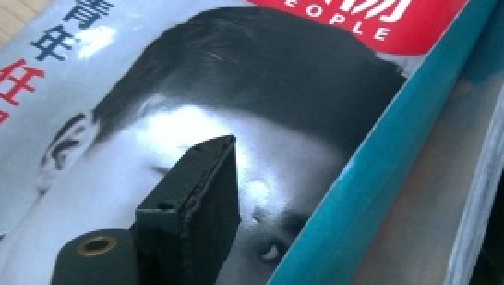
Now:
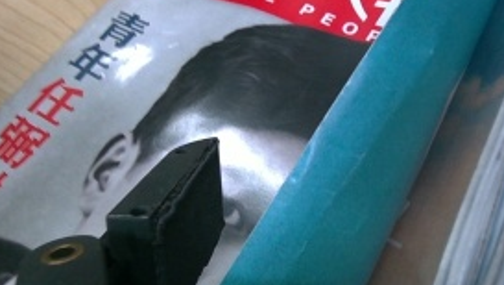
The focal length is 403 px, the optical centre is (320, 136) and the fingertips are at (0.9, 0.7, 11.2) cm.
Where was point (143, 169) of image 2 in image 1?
[102, 148]
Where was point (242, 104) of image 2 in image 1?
[204, 83]
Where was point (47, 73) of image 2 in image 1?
[7, 53]
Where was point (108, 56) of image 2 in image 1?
[71, 37]
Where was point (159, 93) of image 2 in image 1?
[122, 73]
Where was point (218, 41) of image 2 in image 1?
[183, 23]
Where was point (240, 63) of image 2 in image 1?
[203, 44]
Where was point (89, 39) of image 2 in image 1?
[52, 21]
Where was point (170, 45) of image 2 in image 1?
[135, 27]
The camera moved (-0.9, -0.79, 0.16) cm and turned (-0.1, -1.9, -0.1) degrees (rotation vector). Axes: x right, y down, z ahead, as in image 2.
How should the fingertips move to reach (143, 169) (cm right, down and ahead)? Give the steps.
Match in image 1: (102, 148)
Lens distortion: small
Corrected for the turn = (102, 148) rotated by (0.1, 1.9, 0.1) degrees = (119, 147)
Disparity in x = 119 - 143 = -24 px
Pixels from centre = 119 - 320 = -201 px
Depth = (focal length × move right - pixels from centre × move ahead) / disparity = (403 × (-0.9) - (-201) × 0.16) / (-24) = (-362.7 - (-32.16)) / (-24) = -330.54 / (-24) = 13.8 cm
Right of the camera = (x - centre x) × depth / focal length = (143 - 320) × 13.8 / 403 = -6.1 cm
Down from the camera = (y - centre y) × depth / focal length = (169 - 136) × 13.8 / 403 = 1.1 cm
From the fingertips = (right, down, depth) - fingertips = (-6.1, 1.1, 13.8) - (0.9, 0.7, 11.2) = (-7.0, 0.4, 2.6) cm
If I closed now, would that point be between the fingertips? no
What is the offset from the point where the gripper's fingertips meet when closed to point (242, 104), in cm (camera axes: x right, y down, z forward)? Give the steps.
Match in image 1: (204, 83)
Lens distortion: small
Corrected for the turn = (204, 83) rotated by (0.1, 1.9, 0.1) degrees = (218, 83)
Disparity in x = 218 - 242 = -24 px
Pixels from centre = 218 - 320 = -102 px
Depth = (focal length × move right - pixels from centre × move ahead) / disparity = (403 × (-0.9) - (-102) × 0.16) / (-24) = (-362.7 - (-16.32)) / (-24) = -346.38 / (-24) = 14.4 cm
Right of the camera = (x - centre x) × depth / focal length = (242 - 320) × 14.4 / 403 = -2.8 cm
Down from the camera = (y - centre y) × depth / focal length = (104 - 136) × 14.4 / 403 = -1.1 cm
From the fingertips = (right, down, depth) - fingertips = (-2.8, -1.1, 14.4) - (0.9, 0.7, 11.2) = (-3.7, -1.8, 3.2) cm
If I closed now, would that point be between the fingertips? no
